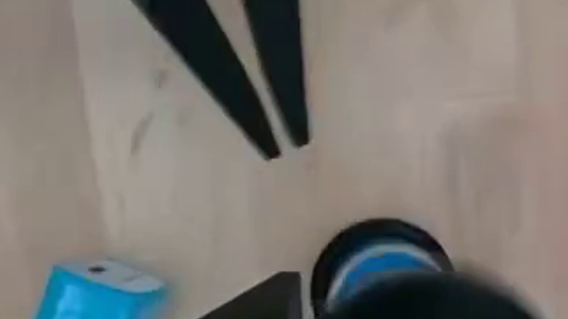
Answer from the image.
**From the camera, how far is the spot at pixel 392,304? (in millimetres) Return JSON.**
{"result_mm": 88}

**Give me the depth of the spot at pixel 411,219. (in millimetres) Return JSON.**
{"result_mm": 184}

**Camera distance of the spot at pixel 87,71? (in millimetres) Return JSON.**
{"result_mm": 196}

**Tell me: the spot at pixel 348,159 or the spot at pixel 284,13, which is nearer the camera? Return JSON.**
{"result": "spot at pixel 284,13"}

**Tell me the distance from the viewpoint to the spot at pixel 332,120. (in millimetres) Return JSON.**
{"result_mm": 187}

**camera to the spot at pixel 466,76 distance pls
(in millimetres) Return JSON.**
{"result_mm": 183}

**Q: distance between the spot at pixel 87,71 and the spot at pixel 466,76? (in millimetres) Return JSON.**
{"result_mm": 121}

